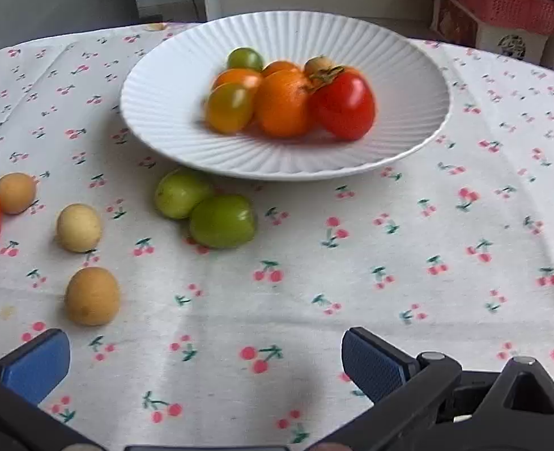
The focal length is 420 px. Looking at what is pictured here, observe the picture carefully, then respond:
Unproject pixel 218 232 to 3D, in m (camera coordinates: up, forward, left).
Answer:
(-0.003, 0.202, 0.028)

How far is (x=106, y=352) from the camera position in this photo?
0.557ft

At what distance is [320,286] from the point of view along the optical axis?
0.642 ft

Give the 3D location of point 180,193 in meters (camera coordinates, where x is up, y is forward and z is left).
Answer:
(0.016, 0.211, 0.049)

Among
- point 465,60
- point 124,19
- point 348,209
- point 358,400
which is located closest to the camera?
point 358,400

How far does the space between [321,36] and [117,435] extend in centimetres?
30.6

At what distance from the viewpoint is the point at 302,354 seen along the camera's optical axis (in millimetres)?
173

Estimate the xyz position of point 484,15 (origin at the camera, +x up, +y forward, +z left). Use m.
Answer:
(0.529, 0.895, -0.555)

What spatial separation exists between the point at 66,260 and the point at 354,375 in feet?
0.53

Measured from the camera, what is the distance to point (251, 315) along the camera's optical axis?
0.19 m

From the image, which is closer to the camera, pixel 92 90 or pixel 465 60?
pixel 92 90

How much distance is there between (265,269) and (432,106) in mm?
140

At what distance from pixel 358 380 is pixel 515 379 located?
54 mm

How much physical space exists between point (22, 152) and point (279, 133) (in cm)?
19.0

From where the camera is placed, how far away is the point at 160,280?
19.8 cm

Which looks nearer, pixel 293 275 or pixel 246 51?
pixel 293 275

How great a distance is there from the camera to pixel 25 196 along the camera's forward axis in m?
0.22

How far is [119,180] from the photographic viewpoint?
0.800 ft

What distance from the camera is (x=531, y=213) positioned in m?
0.22

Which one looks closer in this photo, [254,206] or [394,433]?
[394,433]

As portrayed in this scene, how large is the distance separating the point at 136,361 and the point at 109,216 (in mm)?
92

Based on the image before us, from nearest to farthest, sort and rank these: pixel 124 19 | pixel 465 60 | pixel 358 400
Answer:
pixel 358 400 < pixel 465 60 < pixel 124 19

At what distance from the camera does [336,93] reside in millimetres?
220
